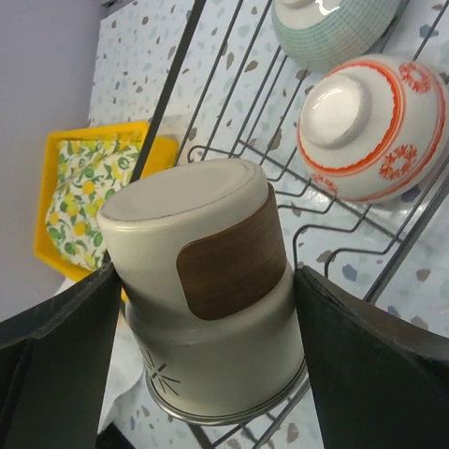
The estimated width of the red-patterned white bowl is 0.10 m.
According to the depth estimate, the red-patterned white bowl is 0.24 m from the camera.
